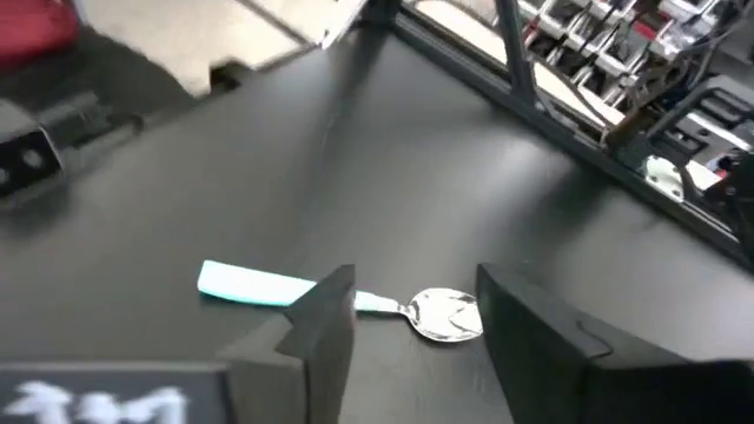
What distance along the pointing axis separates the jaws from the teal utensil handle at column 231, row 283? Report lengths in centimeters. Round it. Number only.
10

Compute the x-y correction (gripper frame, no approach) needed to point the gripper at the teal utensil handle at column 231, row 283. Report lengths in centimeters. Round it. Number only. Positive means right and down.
[-10, 6]

